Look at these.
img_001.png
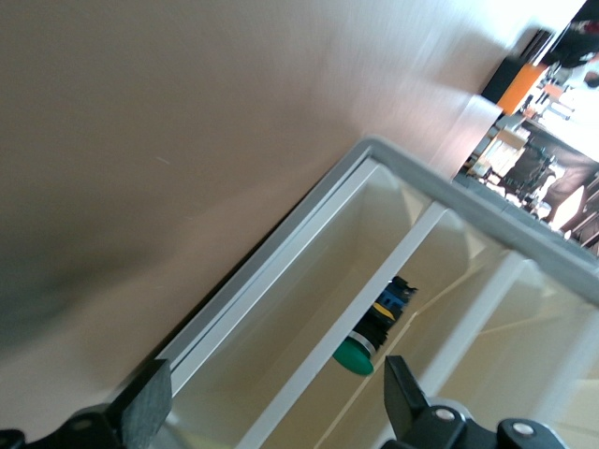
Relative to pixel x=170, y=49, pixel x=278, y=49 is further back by 39 mm.
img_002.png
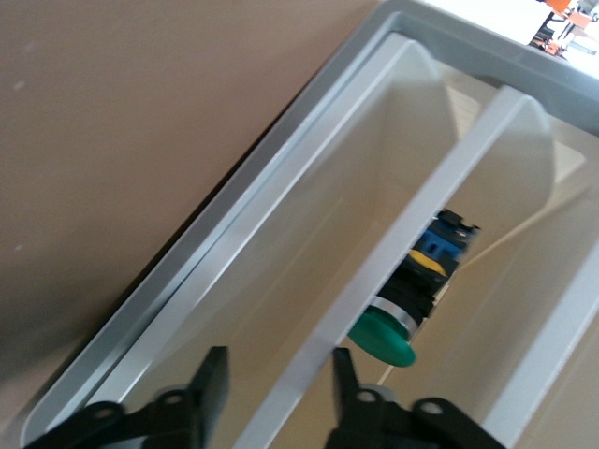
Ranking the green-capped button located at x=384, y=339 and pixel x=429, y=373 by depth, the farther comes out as pixel x=429, y=373.
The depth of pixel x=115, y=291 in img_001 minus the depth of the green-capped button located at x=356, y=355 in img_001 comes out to -96 mm.
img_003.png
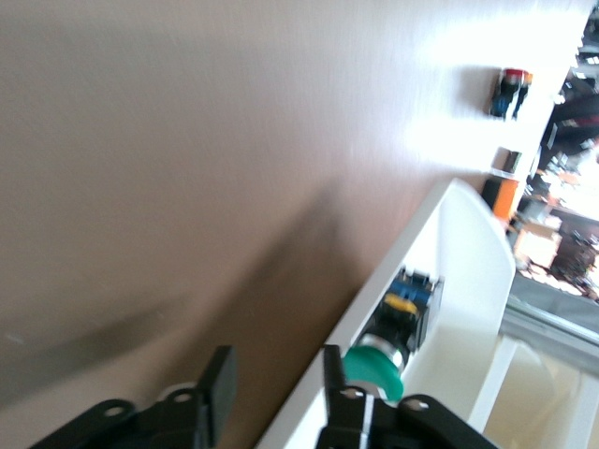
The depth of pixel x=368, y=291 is 205 mm.
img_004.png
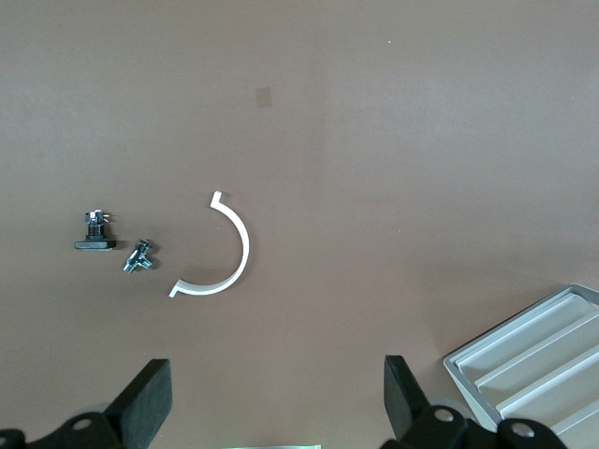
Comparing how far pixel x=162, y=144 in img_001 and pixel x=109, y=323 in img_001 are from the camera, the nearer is pixel x=162, y=144 in img_001.
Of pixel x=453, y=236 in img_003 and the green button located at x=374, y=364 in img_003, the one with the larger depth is pixel x=453, y=236 in img_003.
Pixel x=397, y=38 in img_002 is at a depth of 188 mm.
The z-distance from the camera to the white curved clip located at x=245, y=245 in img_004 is 608 mm.
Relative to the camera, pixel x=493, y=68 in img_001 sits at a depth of 598 mm.
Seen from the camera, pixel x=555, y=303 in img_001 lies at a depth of 281 mm.
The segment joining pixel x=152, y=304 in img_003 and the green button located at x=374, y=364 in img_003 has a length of 116 mm.
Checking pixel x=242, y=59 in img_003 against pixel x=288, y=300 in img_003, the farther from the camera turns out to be pixel x=288, y=300 in img_003.
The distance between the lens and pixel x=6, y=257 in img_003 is 126 mm.
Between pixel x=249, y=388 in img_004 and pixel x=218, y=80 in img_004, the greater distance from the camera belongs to pixel x=249, y=388 in img_004.
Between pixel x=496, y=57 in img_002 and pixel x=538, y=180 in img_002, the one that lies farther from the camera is pixel x=538, y=180 in img_002.
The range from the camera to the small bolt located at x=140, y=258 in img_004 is 597 mm.
